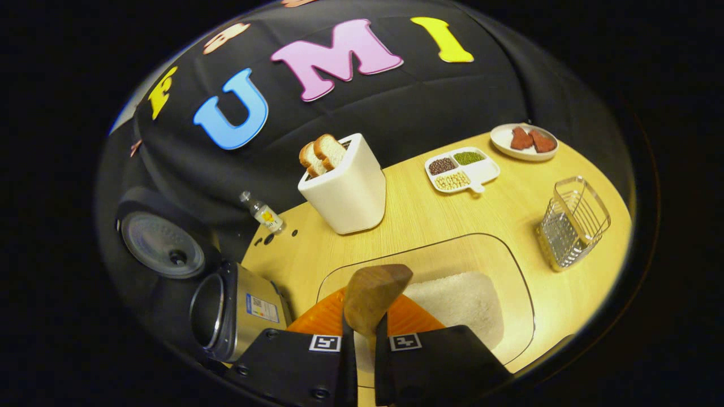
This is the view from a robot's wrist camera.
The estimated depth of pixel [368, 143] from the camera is 0.575 meters.
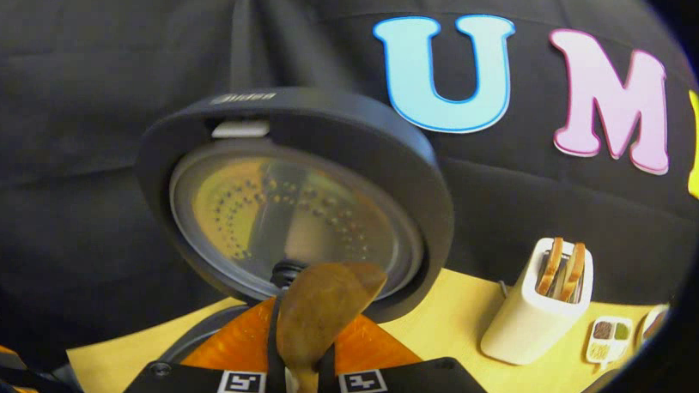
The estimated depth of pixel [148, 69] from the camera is 0.619 meters.
